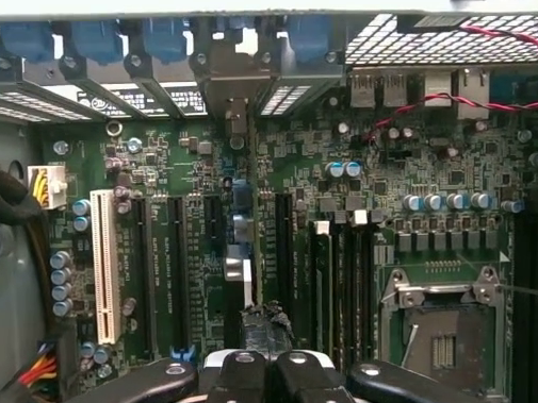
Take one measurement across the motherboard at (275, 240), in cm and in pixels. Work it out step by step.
Physical size ≈ 27.3 cm
Edge pixels: (51, 233), (513, 249)
Apparent size = √((513 - 51)² + (249 - 233)²) = 462 px
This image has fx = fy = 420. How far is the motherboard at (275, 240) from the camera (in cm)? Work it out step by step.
Distance from the camera = focal length × physical size / apparent size = 420 × 27.3 / 462 = 24.8 cm
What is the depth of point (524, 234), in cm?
24.9
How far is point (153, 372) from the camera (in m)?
0.10
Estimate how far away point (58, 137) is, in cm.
23.7
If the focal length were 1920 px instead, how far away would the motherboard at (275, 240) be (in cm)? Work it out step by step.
Distance from the camera = focal length × physical size / apparent size = 1920 × 27.3 / 462 = 113.5 cm
